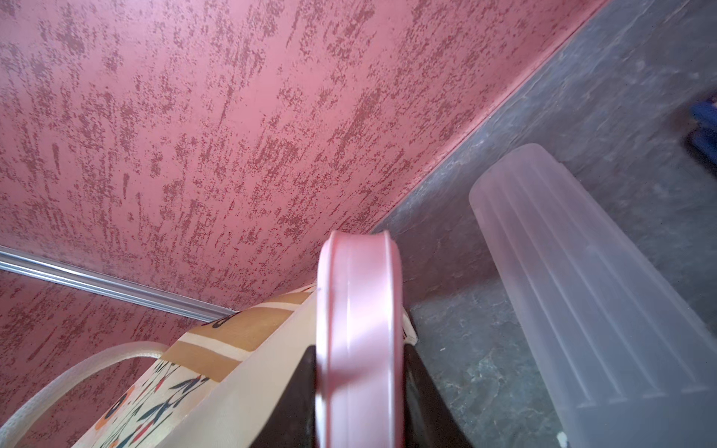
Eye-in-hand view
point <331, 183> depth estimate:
0.41 m
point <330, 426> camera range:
0.07 m
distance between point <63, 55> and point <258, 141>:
0.22 m
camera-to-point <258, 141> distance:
0.36 m
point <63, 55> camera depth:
0.29 m
